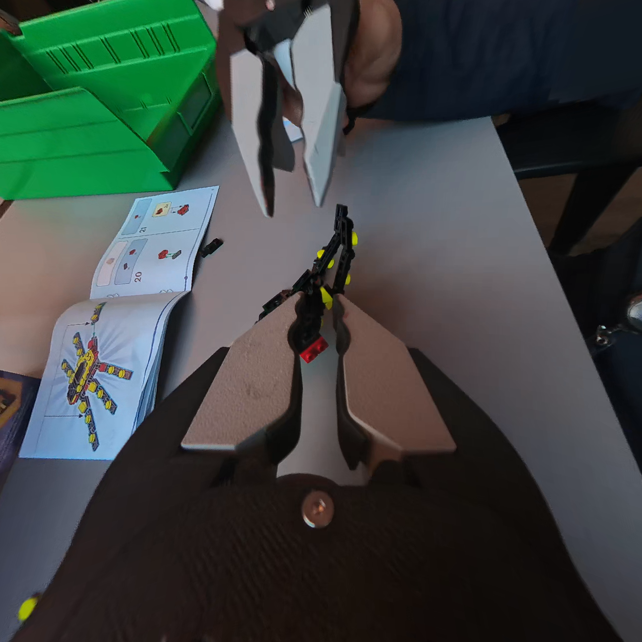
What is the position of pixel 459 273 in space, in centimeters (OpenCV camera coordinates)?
(10.0, -3.4, 19.3)

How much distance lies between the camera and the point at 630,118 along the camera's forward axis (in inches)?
11.08

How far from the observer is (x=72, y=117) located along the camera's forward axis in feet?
0.750

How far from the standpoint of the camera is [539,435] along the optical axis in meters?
0.143

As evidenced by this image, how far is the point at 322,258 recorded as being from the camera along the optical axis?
0.535 ft

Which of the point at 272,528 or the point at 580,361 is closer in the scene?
the point at 272,528

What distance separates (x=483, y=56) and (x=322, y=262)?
245 millimetres

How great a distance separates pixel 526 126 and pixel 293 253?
12.21 inches

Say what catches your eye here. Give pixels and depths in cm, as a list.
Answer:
- green bin (87, 104): 21.6 cm
- open instruction booklet (104, 364): 19.4 cm
- black spider-shaped lego model (314, 323): 15.3 cm
- table (434, 243): 20.8 cm

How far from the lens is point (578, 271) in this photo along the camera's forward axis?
0.263m

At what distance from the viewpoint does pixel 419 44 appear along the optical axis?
226 millimetres

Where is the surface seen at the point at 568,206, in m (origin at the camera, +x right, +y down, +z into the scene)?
(0.345, -0.160, 0.375)

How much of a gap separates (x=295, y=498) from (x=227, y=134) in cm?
40.0

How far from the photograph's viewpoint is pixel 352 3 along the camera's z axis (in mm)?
144

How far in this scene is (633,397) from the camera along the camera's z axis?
0.184 m

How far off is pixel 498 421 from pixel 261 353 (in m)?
0.139

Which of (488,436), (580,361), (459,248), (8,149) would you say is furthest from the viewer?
(8,149)

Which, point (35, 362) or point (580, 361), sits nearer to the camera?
point (580, 361)
